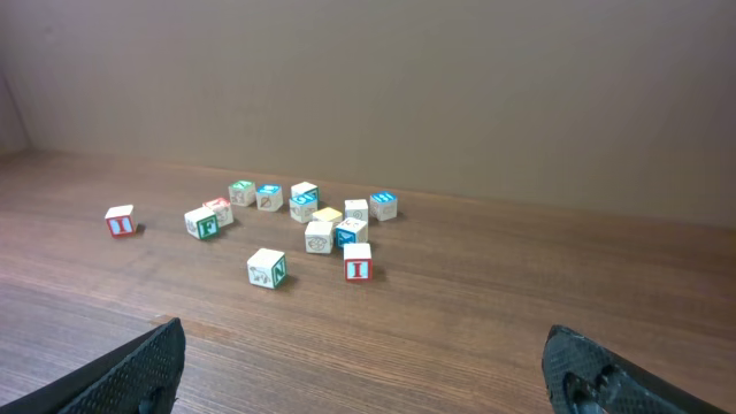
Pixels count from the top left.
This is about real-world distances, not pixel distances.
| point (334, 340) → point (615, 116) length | 477 mm. |
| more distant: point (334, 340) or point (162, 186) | Point (162, 186). |
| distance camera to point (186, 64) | 664 mm. |
